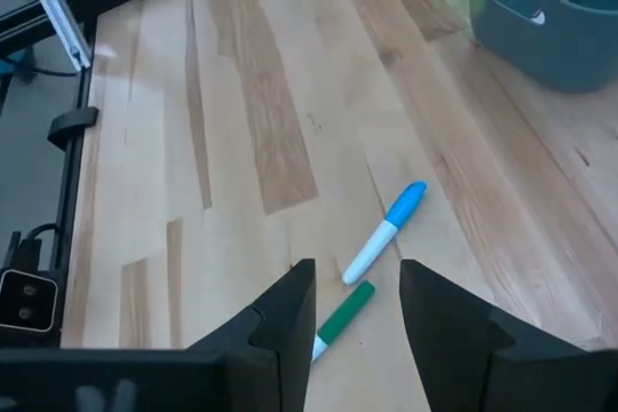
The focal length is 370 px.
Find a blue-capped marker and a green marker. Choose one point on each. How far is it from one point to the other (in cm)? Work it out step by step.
Blue-capped marker: pixel (385, 230), depth: about 25.2 cm
Green marker: pixel (342, 317), depth: about 23.6 cm
Gap in the image plane: about 6.2 cm
Depth gap = 25.2 - 23.6 = 1.6 cm
Distance = sqrt(gap in the image plane^2 + depth gap^2) = sqrt(6.2^2 + 1.6^2) = 6.4 cm
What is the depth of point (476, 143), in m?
0.272
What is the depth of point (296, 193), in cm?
29.3
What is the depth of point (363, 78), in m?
0.329
